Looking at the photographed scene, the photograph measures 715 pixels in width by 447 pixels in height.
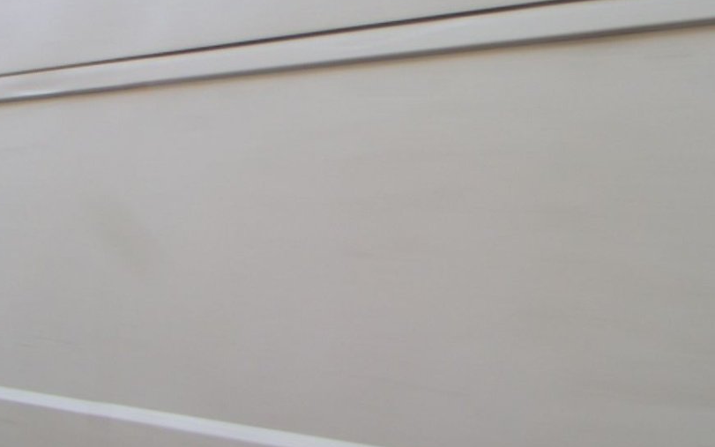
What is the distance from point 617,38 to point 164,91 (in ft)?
3.29

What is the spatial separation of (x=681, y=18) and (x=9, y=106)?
1.60 m

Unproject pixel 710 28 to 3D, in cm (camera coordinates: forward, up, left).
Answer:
(138, 28, -52)

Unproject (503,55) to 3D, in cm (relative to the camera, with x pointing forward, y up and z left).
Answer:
(132, 23, -21)

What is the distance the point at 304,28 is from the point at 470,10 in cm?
40

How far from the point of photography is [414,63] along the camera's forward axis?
1349mm

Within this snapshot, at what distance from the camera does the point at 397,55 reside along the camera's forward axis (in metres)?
1.39

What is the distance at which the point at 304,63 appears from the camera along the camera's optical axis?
5.21 ft

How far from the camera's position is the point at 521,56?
4.33 ft

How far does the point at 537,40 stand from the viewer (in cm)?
125

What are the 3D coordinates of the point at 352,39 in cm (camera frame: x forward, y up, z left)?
(170, 33, 1)

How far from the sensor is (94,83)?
2.00 m

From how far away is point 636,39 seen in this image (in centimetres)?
118

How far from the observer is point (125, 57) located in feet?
6.48

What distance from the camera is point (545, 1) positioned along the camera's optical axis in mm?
1270
